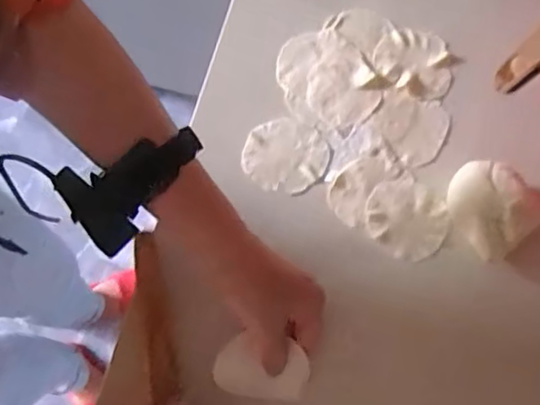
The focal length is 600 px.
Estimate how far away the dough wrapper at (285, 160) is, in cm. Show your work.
Edge pixels: (240, 155), (331, 155)
Real size ≈ 9.1 cm
Size in pixels = 331 - 240 = 91 px
Distance = focal length · real size / size in pixels = 600 · 9.1 / 91 = 60.0 cm
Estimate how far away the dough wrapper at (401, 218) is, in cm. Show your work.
Edge pixels: (408, 173), (408, 262)
Real size ≈ 8.7 cm
Size in pixels = 262 - 173 = 89 px
Distance = focal length · real size / size in pixels = 600 · 8.7 / 89 = 58.7 cm
